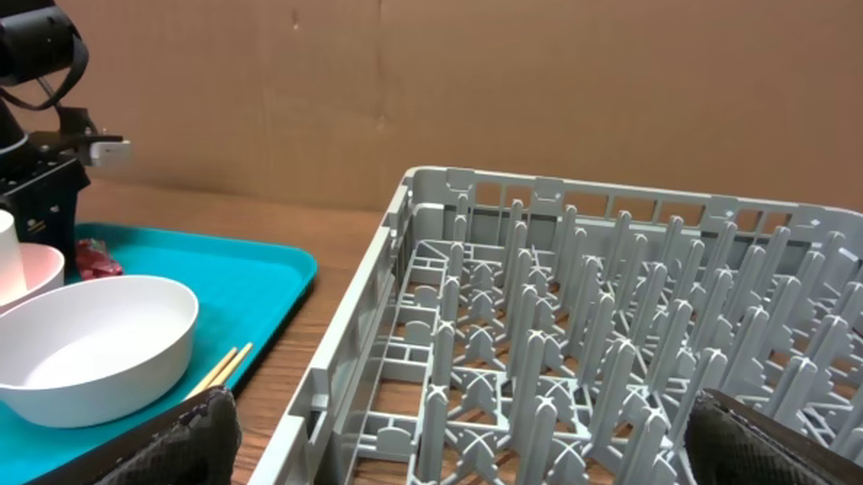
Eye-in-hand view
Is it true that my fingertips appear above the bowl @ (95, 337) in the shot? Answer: No
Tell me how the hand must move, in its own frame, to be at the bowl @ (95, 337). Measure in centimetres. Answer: Left 27.2 centimeters; down 13.8 centimeters; forward 21.1 centimeters
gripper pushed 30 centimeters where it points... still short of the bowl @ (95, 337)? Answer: No
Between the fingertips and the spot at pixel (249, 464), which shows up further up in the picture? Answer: The fingertips
